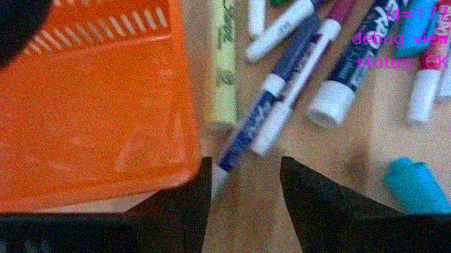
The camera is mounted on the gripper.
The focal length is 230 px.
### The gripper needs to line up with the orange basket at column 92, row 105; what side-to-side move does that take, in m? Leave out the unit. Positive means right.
-0.094

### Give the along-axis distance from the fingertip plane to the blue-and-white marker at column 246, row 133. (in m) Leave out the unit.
0.018

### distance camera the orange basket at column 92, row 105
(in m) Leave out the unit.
0.141

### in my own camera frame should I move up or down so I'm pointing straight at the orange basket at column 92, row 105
up

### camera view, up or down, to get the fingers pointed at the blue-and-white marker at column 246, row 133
up

